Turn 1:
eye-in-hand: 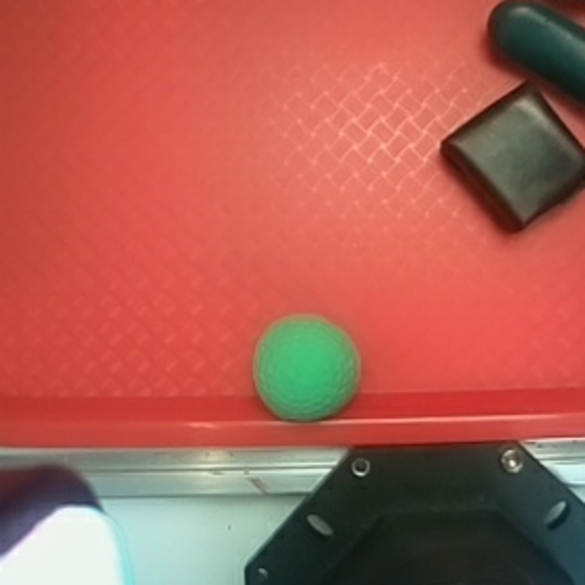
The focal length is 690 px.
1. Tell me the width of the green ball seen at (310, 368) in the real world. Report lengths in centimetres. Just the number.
4.0
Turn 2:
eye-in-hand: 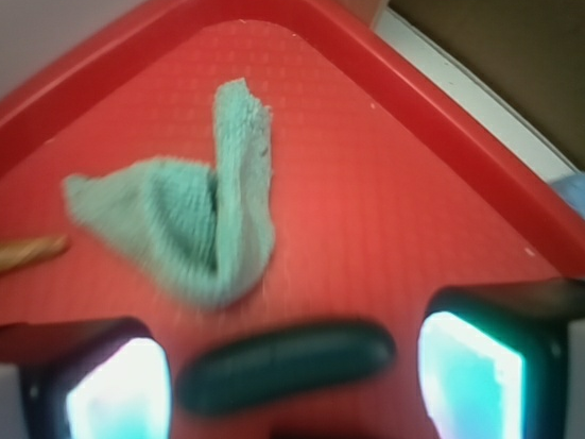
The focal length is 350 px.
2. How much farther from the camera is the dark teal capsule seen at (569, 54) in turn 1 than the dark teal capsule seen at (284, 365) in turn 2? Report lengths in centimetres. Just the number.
16.2
